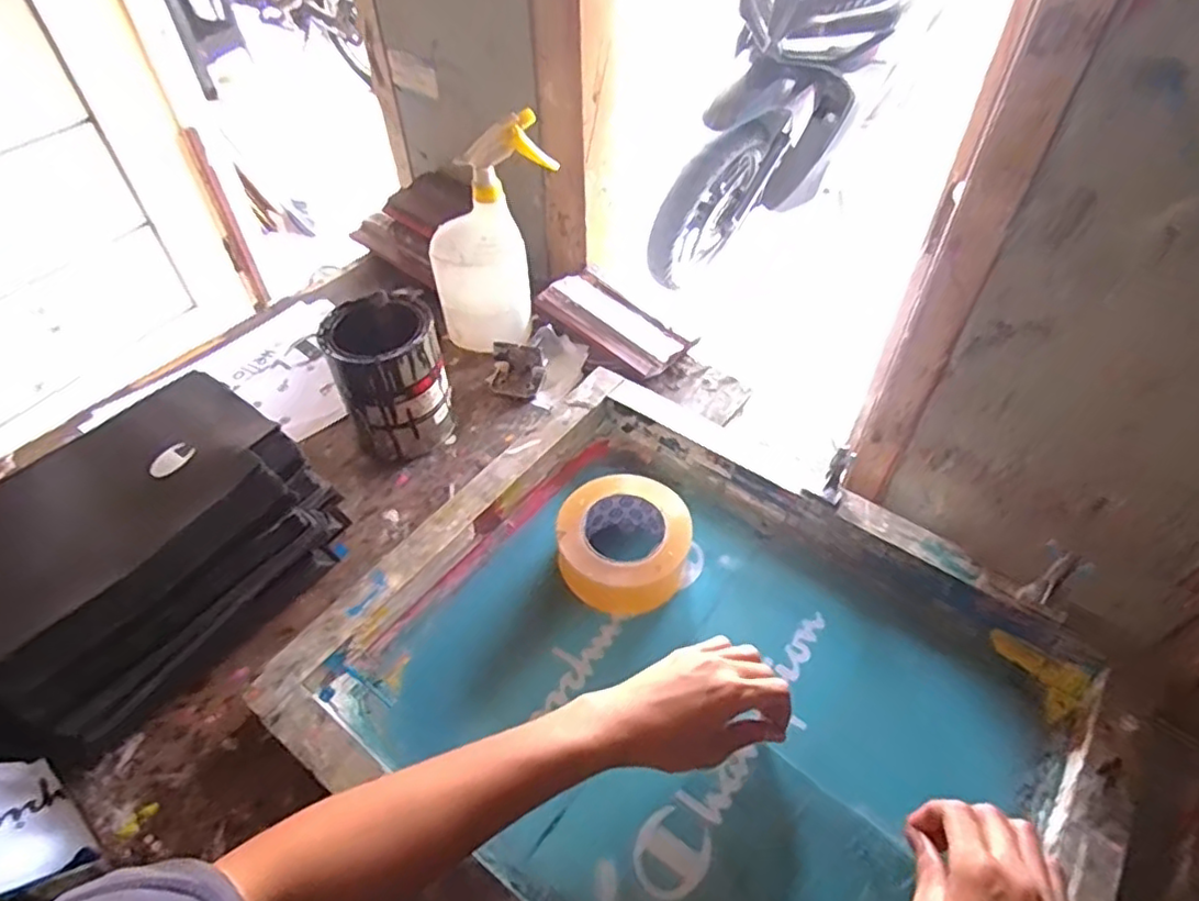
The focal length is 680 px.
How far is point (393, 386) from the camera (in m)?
0.68
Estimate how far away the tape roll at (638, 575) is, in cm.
64.2
